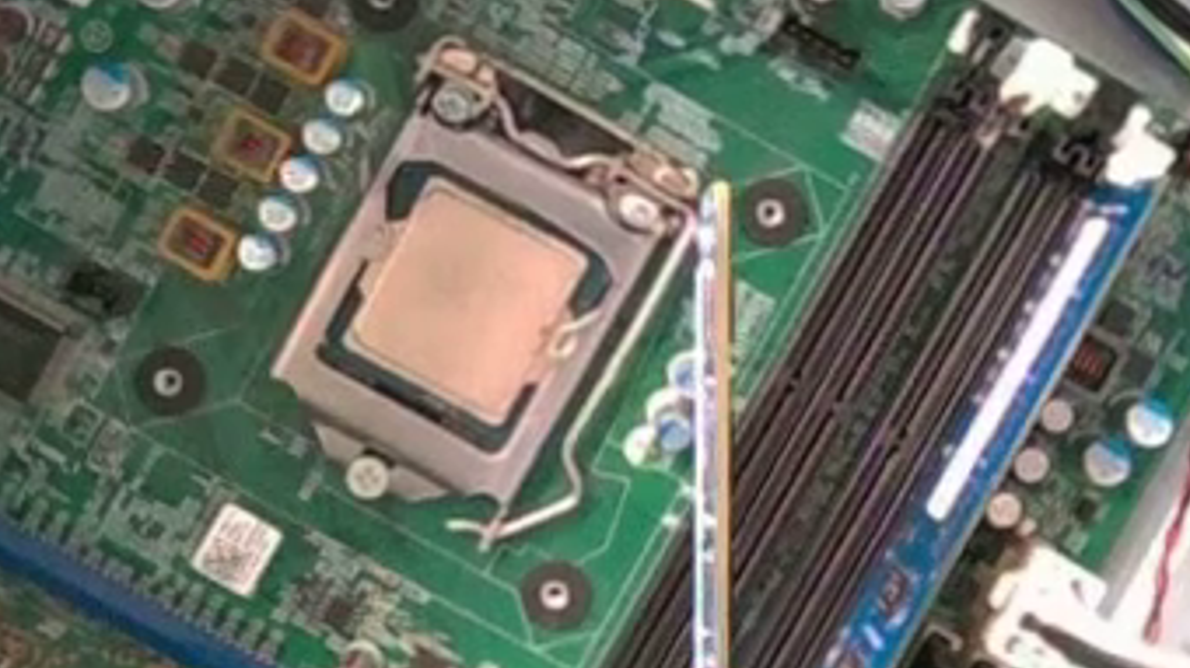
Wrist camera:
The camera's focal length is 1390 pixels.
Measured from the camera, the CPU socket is 9.1 in away.
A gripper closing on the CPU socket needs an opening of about 1.9 in.
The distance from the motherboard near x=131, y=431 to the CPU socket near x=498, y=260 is 2.8 in.
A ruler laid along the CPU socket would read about 2.7 in.
